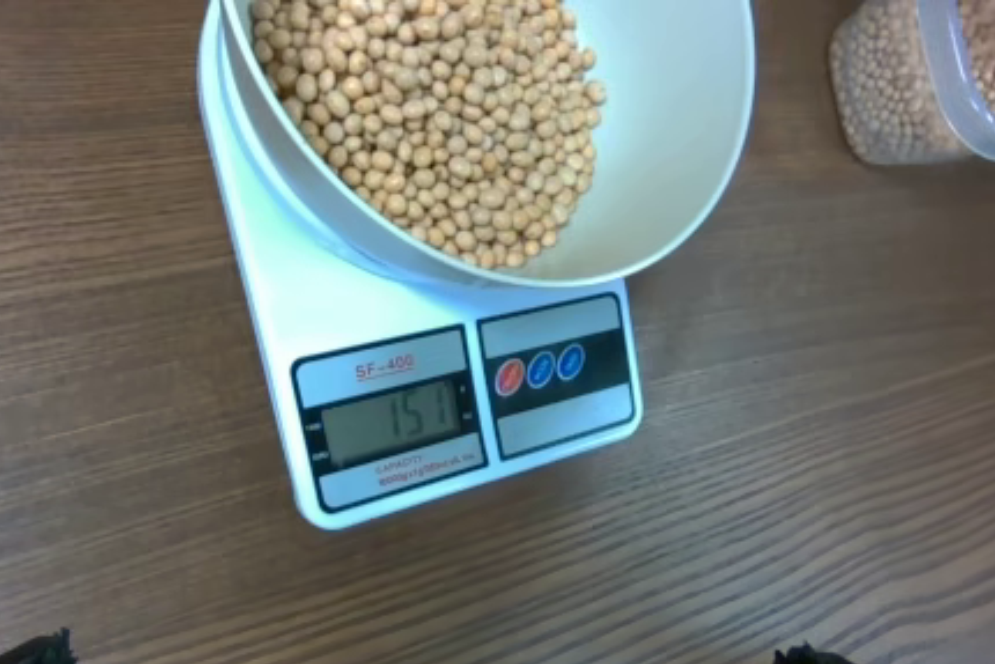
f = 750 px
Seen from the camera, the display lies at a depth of 0.27 m.
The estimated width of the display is 0.02 m.
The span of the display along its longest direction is 0.05 m.
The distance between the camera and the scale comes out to 0.28 m.
